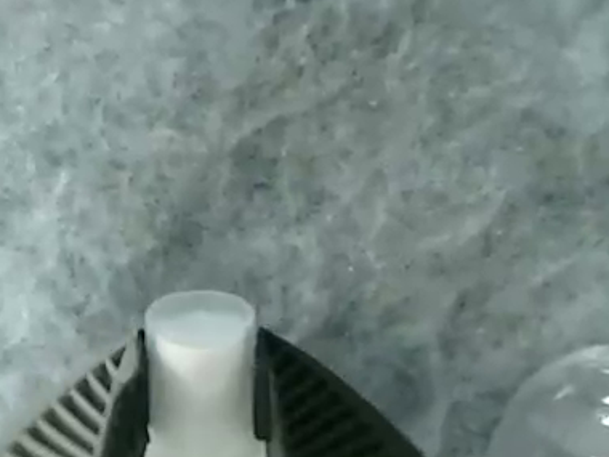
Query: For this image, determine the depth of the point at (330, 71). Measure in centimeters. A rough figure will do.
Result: I'd estimate 12 centimeters.
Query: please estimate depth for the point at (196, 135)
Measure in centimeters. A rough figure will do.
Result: Looks like 12 centimeters.
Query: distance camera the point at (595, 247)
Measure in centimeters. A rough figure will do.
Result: It's about 13 centimeters away.
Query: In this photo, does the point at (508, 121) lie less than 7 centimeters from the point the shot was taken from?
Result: no
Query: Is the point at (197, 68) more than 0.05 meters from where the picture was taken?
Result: yes
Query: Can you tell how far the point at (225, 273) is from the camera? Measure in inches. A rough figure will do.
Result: Around 5 inches.
